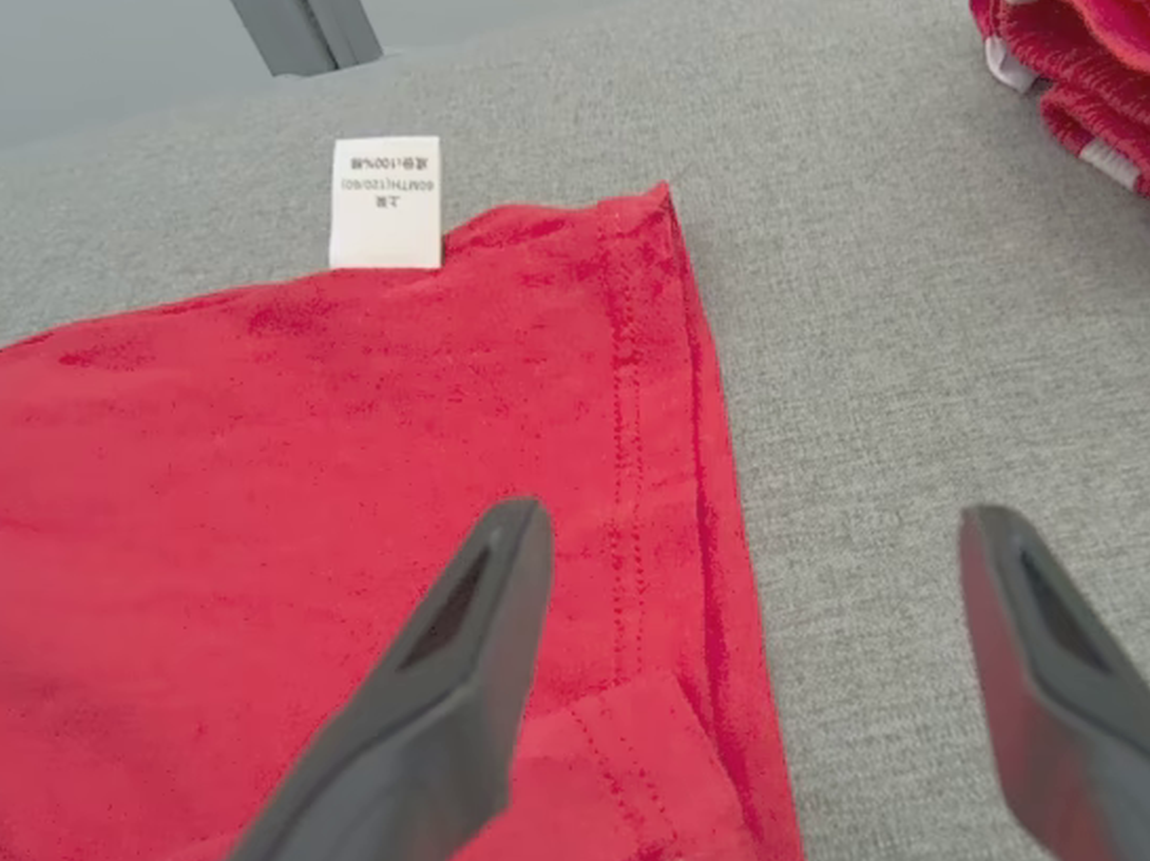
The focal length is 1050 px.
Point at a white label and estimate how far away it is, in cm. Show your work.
Position in the image: (382, 167)
Edge pixels: (385, 138), (385, 266)
Span in pixels = 266 − 138 = 128 px
Physical span ≈ 3.1 cm
Distance from the camera = focal length × physical span ÷ span in pixels = 1050 × 3.1 ÷ 128 = 25.4 cm
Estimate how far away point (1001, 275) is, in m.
0.24
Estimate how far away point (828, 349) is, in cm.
23.5
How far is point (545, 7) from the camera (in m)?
0.67
